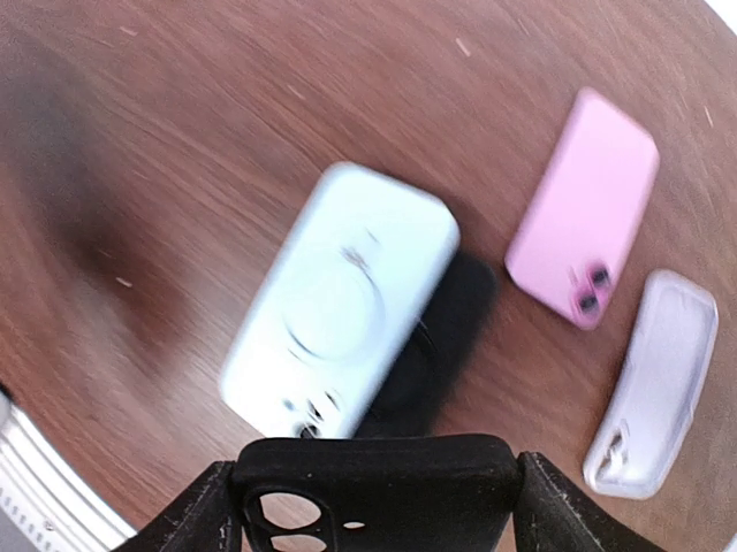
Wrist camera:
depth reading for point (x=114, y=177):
215 mm
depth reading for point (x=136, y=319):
213 mm
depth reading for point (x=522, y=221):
220 mm
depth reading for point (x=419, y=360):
203 mm
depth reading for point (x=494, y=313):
217 mm
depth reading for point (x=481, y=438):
85 mm
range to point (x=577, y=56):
225 mm
